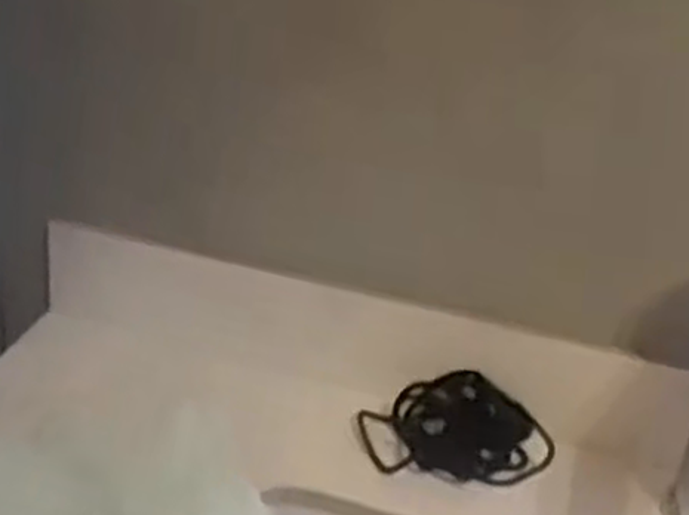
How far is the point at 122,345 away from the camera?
620mm

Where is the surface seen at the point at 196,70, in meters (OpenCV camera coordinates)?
(-0.085, -0.108, 0.613)

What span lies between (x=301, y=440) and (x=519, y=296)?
0.145 m

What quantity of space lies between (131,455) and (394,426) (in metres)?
0.146

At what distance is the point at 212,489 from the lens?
1.708 feet

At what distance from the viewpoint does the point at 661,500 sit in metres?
0.569

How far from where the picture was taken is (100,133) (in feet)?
2.056

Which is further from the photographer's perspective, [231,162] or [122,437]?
[231,162]

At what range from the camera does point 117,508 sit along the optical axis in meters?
0.507

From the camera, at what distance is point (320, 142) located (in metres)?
0.609

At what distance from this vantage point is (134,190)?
0.629 meters

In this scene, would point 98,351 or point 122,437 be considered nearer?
point 122,437

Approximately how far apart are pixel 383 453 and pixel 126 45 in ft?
0.891

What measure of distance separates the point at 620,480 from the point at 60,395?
30.6 cm

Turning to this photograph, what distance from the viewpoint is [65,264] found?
64.7 centimetres

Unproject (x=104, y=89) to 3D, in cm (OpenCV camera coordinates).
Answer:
(-14.0, -9.8, 61.8)

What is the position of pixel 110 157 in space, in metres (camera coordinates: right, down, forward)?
(-0.139, -0.059, 0.629)

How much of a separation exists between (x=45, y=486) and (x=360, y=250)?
21.7 cm

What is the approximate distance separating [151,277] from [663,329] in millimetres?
286

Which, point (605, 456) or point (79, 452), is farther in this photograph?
point (605, 456)

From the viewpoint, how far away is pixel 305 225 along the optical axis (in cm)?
61.7
